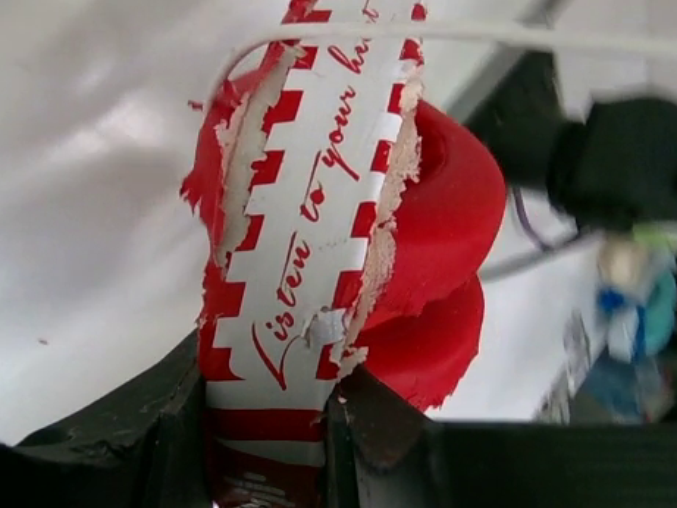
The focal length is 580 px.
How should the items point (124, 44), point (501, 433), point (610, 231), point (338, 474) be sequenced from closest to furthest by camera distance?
point (501, 433) → point (338, 474) → point (124, 44) → point (610, 231)

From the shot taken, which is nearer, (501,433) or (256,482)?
(501,433)

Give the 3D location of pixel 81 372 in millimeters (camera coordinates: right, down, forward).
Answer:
(-120, 55, 259)

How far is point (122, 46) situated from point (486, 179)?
167 mm

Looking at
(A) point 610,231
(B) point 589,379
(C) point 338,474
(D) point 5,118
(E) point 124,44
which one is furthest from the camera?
(B) point 589,379

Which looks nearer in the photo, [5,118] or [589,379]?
[5,118]

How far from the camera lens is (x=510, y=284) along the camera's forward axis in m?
0.593

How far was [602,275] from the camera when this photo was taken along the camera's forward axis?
0.796 m

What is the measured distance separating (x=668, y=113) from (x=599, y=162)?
0.150ft

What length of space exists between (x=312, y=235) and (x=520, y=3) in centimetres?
42.2

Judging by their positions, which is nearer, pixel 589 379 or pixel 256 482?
pixel 256 482

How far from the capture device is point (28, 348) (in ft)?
0.775

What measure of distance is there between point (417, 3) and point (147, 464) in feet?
0.331

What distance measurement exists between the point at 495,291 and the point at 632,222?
209 millimetres

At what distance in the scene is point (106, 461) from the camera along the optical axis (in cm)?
5.9

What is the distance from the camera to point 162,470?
0.259 feet

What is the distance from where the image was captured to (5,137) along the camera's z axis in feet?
0.679

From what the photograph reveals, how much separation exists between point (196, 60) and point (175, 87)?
0.052 feet

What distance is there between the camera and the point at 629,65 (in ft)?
2.137

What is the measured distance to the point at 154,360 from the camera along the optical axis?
29.0 cm

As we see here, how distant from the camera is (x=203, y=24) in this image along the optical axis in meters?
0.256

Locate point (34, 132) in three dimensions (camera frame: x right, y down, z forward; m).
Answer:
(-0.117, -0.047, 0.215)

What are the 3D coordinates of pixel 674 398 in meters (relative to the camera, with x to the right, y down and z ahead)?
(2.385, 1.033, 4.237)
